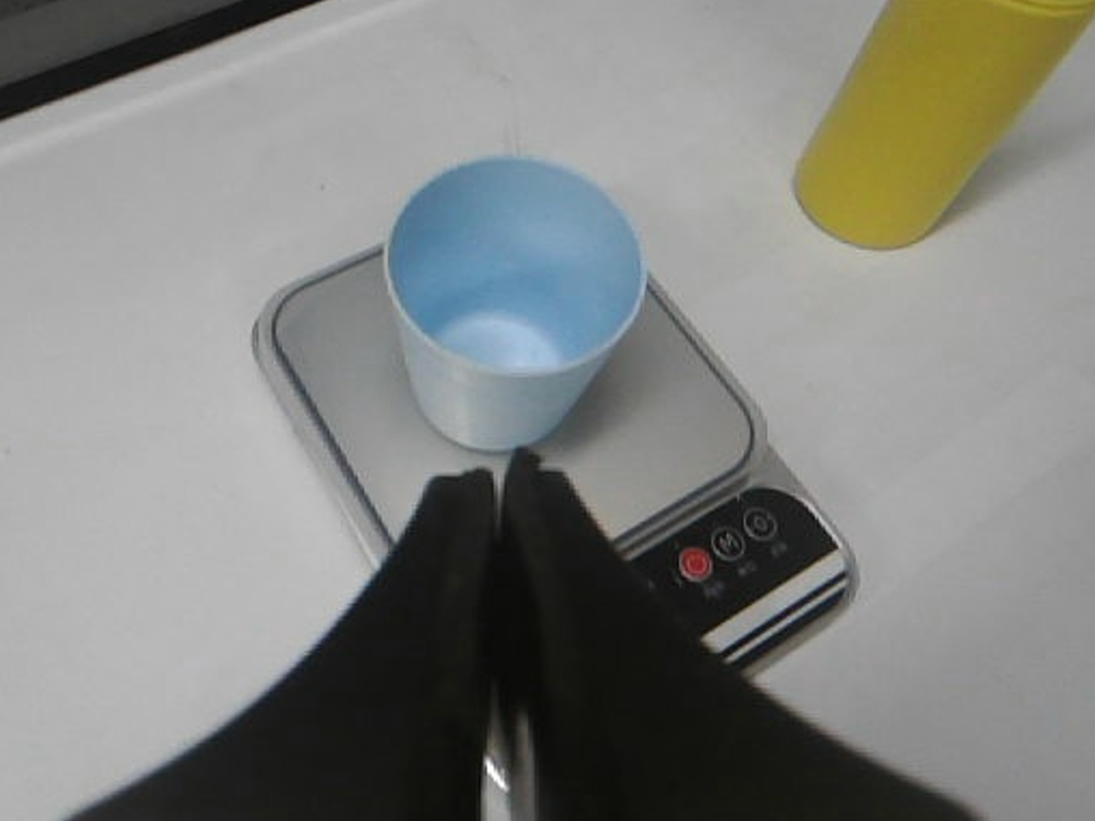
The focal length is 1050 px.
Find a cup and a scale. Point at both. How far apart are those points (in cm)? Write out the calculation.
Cup: at (516, 272), depth ≈ 35.0 cm
Scale: at (662, 449), depth ≈ 36.6 cm
Offset across the image ≈ 7.9 cm
Depth offset = 36.6 - 35.0 = 1.6 cm
Total distance = √(offset across the image² + depth offset²) = √(7.9² + 1.6²) = 8.1 cm
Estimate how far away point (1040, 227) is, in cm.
47.0
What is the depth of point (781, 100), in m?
0.501
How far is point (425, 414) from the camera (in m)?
0.358
